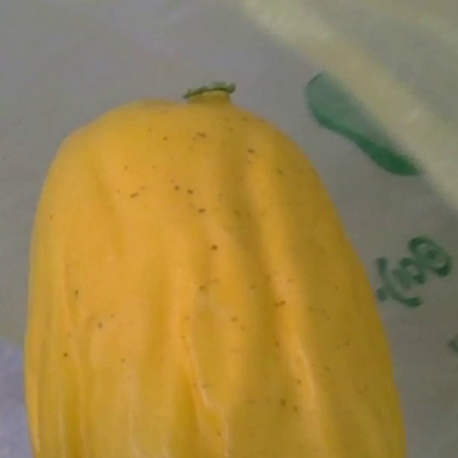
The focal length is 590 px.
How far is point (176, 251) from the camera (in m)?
0.074
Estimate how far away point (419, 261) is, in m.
0.205
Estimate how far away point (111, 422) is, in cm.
7.0
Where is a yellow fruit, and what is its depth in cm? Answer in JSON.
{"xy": [209, 352], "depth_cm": 6.8}
